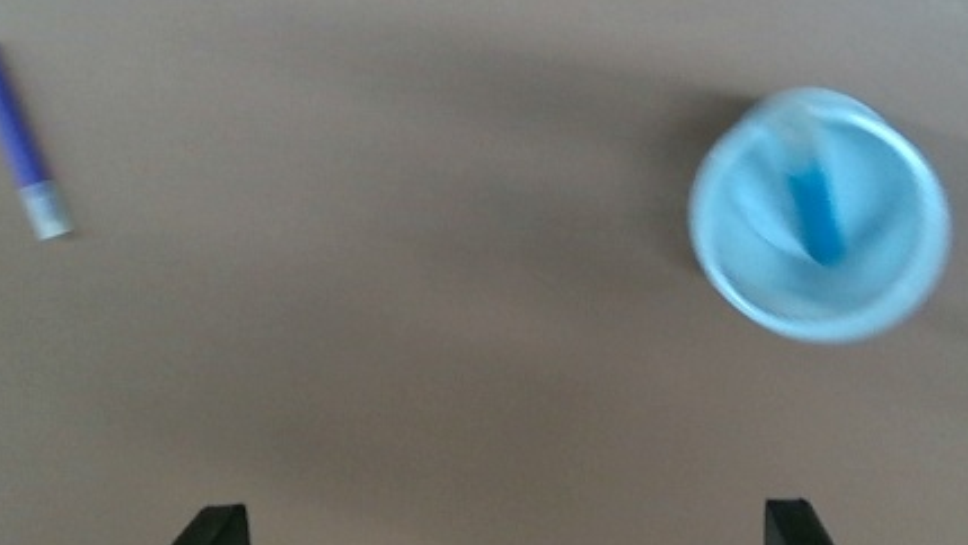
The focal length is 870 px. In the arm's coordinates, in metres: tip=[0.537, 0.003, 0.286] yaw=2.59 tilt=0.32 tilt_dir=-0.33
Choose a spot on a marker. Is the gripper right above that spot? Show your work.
Marker: pixel (820, 212)
Spot straight below the gripper: (715, 213)
Offset right in the picture ≈ 0.051 m
Offset up in the picture ≈ 0.012 m
Picture right, in the arm's axes = (cos(yaw), sin(yaw)) = (cos(2.59), sin(2.59)) = (-0.852, 0.524)
Picture up, in the arm's axes = (-sin(yaw), cos(yaw)) = (-0.524, -0.852)
Move = offset right × picture right + offset up × picture up = 0.051 × (-0.852, 0.524) + 0.012 × (-0.524, -0.852) = (-0.050, 0.016) m
Target = tip + move = (0.537, 0.003) + (-0.050, 0.016) = (0.487, 0.019) m
Distance to move = √((-0.050)² + 0.016²) = 0.052 m
Lined up (within 0.02 m)? 0.052 ≥ 0.02, so no
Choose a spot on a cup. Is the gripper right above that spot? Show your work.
Cup: pixel (741, 264)
Spot straight below the gripper: (715, 213)
Offset right in the picture ≈ 0.019 m
Offset up in the picture ≈ -0.010 m
Picture right, in the arm's axes = (cos(yaw), sin(yaw)) = (cos(2.59), sin(2.59)) = (-0.852, 0.524)
Picture up, in the arm's axes = (-sin(yaw), cos(yaw)) = (-0.524, -0.852)
Move = offset right × picture right + offset up × picture up = 0.019 × (-0.852, 0.524) + (-0.010) × (-0.524, -0.852) = (-0.011, 0.018) m
Target = tip + move = (0.537, 0.003) + (-0.011, 0.018) = (0.526, 0.021) m
Distance to move = √((-0.011)² + 0.018²) = 0.021 m
Lined up (within 0.02 m)? 0.021 ≥ 0.02, so no
